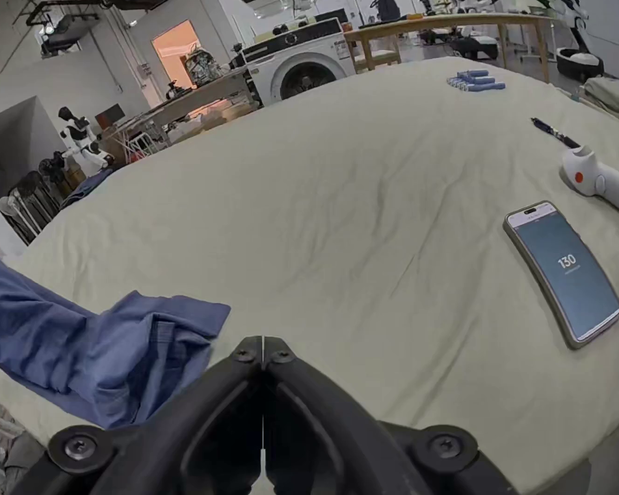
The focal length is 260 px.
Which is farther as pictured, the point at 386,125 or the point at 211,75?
the point at 211,75

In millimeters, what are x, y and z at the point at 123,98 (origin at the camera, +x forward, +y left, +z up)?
(4491, 4321, 3557)

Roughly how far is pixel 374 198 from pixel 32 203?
211.78 inches

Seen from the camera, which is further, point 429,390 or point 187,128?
point 187,128

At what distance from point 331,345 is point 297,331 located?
0.117ft

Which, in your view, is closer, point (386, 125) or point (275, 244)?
point (275, 244)

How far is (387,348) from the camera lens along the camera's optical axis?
0.201 metres

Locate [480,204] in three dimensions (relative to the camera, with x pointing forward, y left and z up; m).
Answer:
(0.269, -0.202, 0.045)

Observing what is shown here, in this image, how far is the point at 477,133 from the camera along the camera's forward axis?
370mm

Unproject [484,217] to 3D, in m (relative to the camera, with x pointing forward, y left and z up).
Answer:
(0.255, -0.196, 0.028)

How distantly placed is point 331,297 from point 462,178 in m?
0.233

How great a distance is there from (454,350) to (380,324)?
67 mm

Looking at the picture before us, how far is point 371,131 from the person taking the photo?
1.590 ft

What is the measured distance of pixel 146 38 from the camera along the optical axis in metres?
4.145

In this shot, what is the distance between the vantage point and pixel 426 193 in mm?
311

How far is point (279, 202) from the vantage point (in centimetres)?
39.6

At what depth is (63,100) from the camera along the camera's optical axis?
305.1 cm

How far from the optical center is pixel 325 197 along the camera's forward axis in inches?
14.59

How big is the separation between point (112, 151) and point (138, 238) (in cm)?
487.0

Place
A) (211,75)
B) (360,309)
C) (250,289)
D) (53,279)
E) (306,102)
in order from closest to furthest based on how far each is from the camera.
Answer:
(360,309)
(250,289)
(53,279)
(306,102)
(211,75)

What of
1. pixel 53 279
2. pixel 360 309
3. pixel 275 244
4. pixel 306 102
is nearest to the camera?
pixel 360 309

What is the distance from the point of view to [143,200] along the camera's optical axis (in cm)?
60.0

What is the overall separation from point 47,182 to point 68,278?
5018mm
